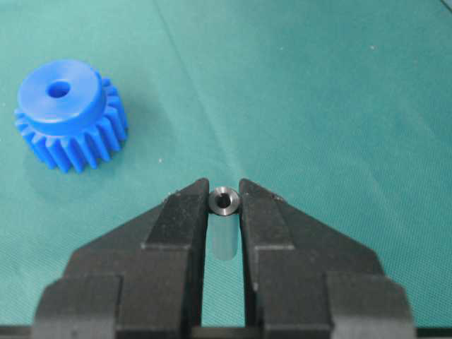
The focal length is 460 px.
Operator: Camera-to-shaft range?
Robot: About 14.6 centimeters
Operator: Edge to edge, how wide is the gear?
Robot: About 6.3 centimeters
